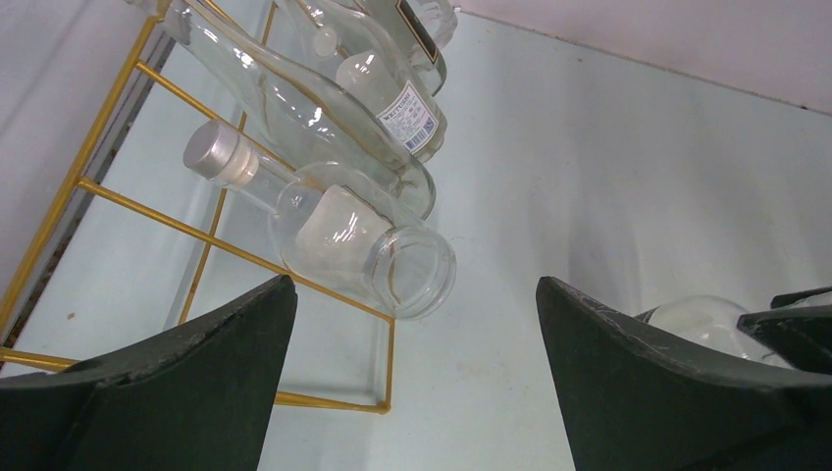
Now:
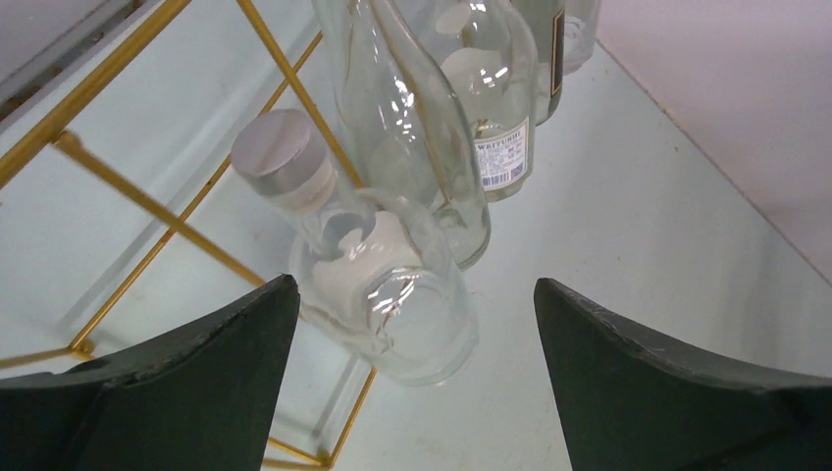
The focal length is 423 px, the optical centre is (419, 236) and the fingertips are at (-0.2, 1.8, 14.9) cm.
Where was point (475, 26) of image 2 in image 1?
[342, 40]
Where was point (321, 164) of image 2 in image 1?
[239, 147]
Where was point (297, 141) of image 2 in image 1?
[213, 137]
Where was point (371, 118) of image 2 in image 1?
[299, 133]
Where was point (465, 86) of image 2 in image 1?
[350, 82]
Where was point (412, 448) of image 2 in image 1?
[455, 375]
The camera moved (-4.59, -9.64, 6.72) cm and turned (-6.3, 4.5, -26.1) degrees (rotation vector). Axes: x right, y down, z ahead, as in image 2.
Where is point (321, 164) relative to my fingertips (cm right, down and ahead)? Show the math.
Match in image 1: (239, 147)
Lens distortion: small
With the camera's turn undone = (239, 147) rotated by (6.3, -4.5, 26.1) degrees = (265, 10)
Shift in y = 10 - 164 = -154 px
Pixels from centre = 10 - 236 = -226 px
Depth = (focal length × move down - pixels from centre × move ahead) / shift = (423 × (-9.64) - (-226) × 6.72) / (-154) = (-4077.72 - (-1518.72)) / (-154) = -2559 / (-154) = 16.6 cm
Right of the camera = (x - centre x) × depth / focal length = (321 - 419) × 16.6 / 423 = -3.8 cm
Down from the camera = (y - centre y) × depth / focal length = (164 - 236) × 16.6 / 423 = -2.8 cm
Offset = (right, down, depth) - fingertips = (-3.8, -2.8, 16.6) - (-0.2, 1.8, 14.9) = (-3.6, -4.6, 1.7) cm
Between the fingers? no
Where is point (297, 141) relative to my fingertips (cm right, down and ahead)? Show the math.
Match in image 1: (213, 137)
Lens distortion: small
With the camera's turn undone = (213, 137) rotated by (6.3, -4.5, 26.1) degrees = (243, -14)
Shift in y = -14 - 141 = -155 px
Pixels from centre = -14 - 236 = -250 px
Depth = (focal length × move down - pixels from centre × move ahead) / shift = (423 × (-9.64) - (-250) × 6.72) / (-155) = (-4077.72 - (-1680)) / (-155) = -2397.72 / (-155) = 15.5 cm
Right of the camera = (x - centre x) × depth / focal length = (297 - 419) × 15.5 / 423 = -4.5 cm
Down from the camera = (y - centre y) × depth / focal length = (141 - 236) × 15.5 / 423 = -3.5 cm
Offset = (right, down, depth) - fingertips = (-4.5, -3.5, 15.5) - (-0.2, 1.8, 14.9) = (-4.3, -5.3, 0.6) cm
Between the fingers? no
